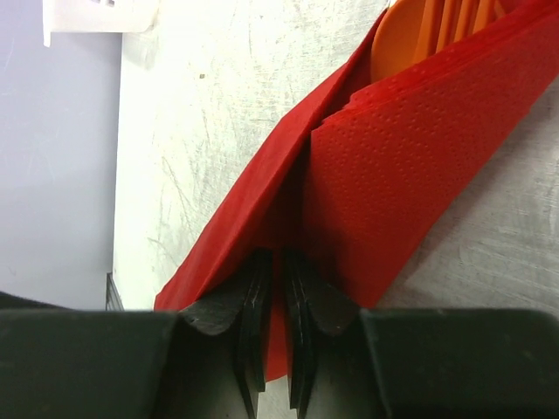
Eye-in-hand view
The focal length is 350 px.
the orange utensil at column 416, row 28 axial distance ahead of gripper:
0.8 inches
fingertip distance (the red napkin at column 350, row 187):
2.5 inches
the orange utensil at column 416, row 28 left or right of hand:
right
